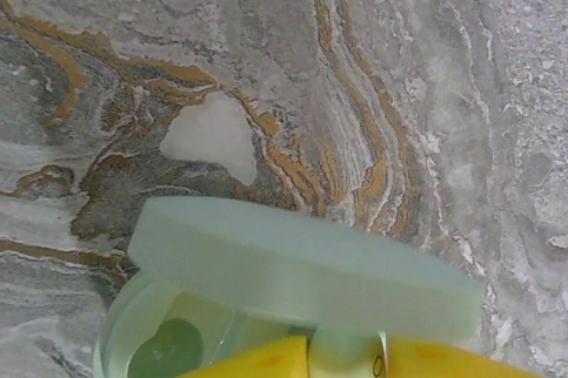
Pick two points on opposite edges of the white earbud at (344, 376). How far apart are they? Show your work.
Actual size ≈ 1.4 cm
Edges: (309, 376), (385, 376)
Apparent size = 385 - 309 = 76 px
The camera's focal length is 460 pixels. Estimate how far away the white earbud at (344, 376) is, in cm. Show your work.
Depth = focal length × actual size / apparent size = 460 × 1.4 / 76 = 8.5 cm
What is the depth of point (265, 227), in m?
0.066
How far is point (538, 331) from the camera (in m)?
0.149
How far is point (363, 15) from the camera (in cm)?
11.4
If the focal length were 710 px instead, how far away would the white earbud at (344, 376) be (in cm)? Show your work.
Depth = focal length × actual size / apparent size = 710 × 1.4 / 76 = 13.1 cm
